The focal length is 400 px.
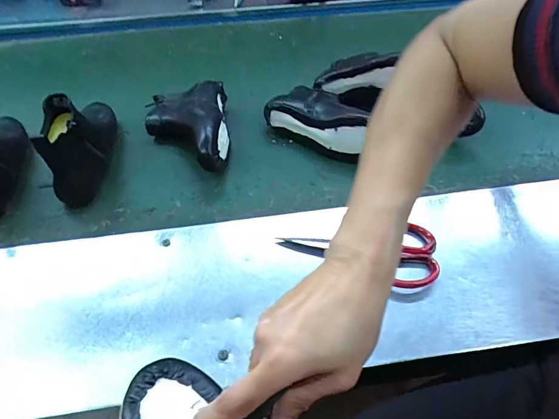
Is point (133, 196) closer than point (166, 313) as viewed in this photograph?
No

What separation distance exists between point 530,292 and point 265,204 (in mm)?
374

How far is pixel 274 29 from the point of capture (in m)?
1.020

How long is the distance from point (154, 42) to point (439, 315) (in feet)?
2.761

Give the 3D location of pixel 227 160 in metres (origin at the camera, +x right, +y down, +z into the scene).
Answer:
(-0.088, -0.083, 0.674)

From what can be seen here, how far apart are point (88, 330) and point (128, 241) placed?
125 mm

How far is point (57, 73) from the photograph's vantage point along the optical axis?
965 mm

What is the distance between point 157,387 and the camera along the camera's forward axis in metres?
0.305

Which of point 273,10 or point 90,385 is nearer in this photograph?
point 90,385

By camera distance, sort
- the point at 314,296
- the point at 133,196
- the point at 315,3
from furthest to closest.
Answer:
the point at 315,3
the point at 133,196
the point at 314,296

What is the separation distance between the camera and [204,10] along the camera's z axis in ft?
3.620

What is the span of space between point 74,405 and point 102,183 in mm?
346

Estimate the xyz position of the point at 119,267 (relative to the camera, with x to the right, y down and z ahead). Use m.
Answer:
(-0.205, 0.075, 0.510)

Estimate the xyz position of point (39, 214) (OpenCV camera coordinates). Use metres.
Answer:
(-0.385, 0.008, 0.637)

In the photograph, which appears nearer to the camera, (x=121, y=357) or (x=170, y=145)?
(x=121, y=357)

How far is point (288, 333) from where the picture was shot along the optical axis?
0.241 metres

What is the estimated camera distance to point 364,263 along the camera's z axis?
0.256 metres

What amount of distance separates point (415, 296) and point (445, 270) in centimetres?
5.6

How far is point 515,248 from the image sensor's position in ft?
1.724

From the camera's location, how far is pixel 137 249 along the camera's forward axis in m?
0.529

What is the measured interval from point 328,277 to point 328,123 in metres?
0.460

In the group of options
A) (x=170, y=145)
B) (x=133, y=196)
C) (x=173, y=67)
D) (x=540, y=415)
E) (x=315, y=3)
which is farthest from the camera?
(x=315, y=3)

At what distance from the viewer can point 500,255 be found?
517 mm
